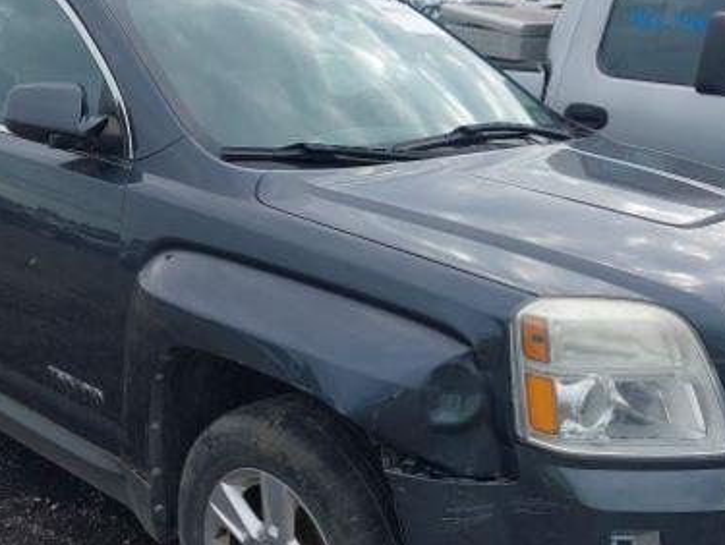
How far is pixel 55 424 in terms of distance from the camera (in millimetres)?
3315

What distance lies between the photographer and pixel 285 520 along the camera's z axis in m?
2.53

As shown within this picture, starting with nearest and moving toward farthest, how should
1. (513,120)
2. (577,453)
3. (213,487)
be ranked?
(577,453), (213,487), (513,120)

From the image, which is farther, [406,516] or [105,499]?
[105,499]

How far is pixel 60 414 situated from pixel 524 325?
170cm

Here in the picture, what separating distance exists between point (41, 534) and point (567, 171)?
6.81ft

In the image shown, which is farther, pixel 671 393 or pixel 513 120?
pixel 513 120

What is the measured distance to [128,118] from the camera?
9.78 ft

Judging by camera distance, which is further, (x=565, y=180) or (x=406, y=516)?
(x=565, y=180)

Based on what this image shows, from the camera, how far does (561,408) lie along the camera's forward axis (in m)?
2.12

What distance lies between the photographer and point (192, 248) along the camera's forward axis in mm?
2722

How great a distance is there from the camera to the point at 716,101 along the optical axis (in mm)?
4798

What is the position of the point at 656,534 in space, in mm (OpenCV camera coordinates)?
(572, 510, 2092)

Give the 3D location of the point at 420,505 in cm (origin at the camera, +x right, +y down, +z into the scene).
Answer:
(12, 47, 219)

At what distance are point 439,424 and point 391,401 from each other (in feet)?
0.36

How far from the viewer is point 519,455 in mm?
2118

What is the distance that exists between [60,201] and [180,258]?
0.55m

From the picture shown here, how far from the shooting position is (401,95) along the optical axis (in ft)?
11.3

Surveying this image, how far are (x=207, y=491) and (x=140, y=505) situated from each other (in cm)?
37

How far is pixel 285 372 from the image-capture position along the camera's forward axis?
7.82 ft

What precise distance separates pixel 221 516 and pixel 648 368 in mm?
1127

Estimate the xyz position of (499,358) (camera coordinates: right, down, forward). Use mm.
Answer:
(270, 169, 2137)

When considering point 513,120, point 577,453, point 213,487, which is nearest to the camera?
point 577,453
